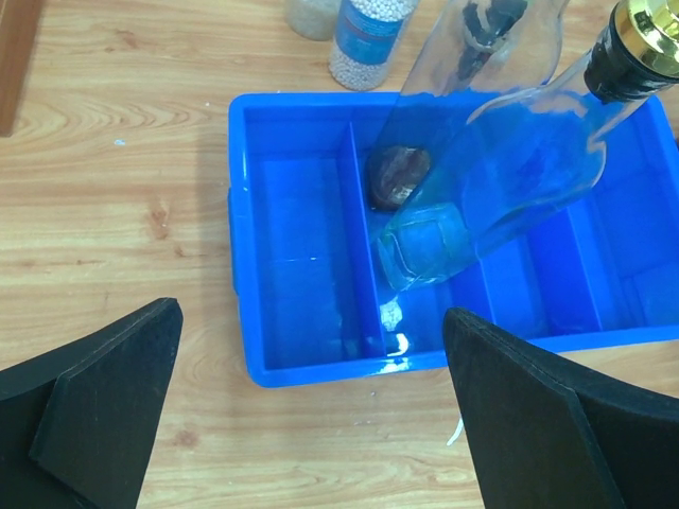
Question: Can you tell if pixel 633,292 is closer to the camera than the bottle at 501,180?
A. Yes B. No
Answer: B.

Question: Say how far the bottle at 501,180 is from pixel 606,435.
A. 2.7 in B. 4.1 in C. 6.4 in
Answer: C.

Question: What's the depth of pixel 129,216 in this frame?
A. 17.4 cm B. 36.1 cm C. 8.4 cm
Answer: B.

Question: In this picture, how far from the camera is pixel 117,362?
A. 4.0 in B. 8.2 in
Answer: A.

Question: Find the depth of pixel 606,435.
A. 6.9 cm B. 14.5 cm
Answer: A.

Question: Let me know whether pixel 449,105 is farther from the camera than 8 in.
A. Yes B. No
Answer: A.

